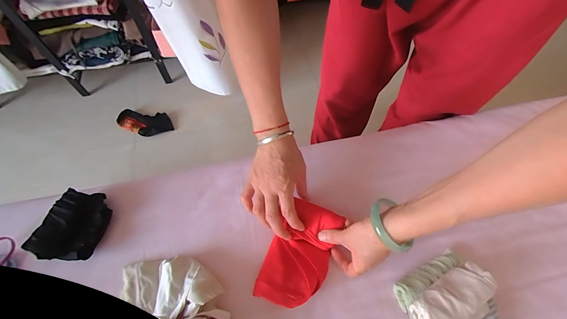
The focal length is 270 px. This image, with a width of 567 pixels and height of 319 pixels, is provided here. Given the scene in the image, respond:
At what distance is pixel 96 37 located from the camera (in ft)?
3.158

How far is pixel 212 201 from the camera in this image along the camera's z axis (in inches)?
17.73

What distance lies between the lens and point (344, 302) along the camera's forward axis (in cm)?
38.0

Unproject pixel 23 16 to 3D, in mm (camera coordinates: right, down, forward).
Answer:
(-853, -470, 872)

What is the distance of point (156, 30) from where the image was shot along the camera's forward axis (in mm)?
971

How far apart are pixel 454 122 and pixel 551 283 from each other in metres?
0.299

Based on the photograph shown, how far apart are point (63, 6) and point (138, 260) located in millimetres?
984

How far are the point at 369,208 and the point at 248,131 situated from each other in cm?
74.3

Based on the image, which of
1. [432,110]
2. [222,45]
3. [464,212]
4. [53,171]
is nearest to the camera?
[464,212]

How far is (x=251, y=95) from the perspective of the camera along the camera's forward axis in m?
0.359

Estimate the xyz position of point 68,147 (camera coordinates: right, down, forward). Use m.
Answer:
(-0.921, -0.050, 1.135)

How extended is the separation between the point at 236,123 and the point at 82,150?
69.5 cm

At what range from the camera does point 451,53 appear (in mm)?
455

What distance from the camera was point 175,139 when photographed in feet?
3.457

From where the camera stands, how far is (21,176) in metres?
1.073

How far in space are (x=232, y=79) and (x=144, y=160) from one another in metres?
0.447

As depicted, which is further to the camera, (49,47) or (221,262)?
(49,47)

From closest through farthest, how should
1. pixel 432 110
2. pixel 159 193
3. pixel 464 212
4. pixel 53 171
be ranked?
pixel 464 212, pixel 159 193, pixel 432 110, pixel 53 171

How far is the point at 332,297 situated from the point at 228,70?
79.8cm

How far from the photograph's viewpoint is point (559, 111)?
0.223 meters

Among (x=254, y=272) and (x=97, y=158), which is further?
(x=97, y=158)

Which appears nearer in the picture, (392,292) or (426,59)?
(392,292)

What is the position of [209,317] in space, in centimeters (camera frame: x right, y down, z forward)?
(-9.5, 20.3, 34.1)
